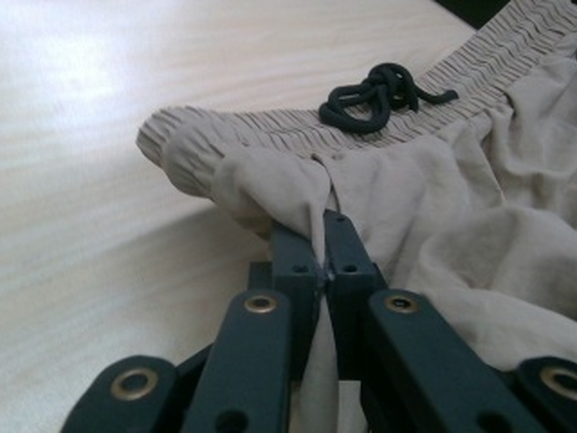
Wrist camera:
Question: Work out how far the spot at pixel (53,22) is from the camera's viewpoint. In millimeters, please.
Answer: It's about 243 mm away.

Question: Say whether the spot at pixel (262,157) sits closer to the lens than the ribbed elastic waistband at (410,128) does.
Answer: yes

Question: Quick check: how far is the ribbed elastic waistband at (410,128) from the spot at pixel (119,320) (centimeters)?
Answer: Somewhere around 18 cm.

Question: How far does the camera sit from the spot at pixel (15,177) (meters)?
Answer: Estimated at 0.17 m.

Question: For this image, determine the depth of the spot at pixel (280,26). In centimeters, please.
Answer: I'd say 36 cm.

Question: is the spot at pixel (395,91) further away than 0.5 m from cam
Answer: no

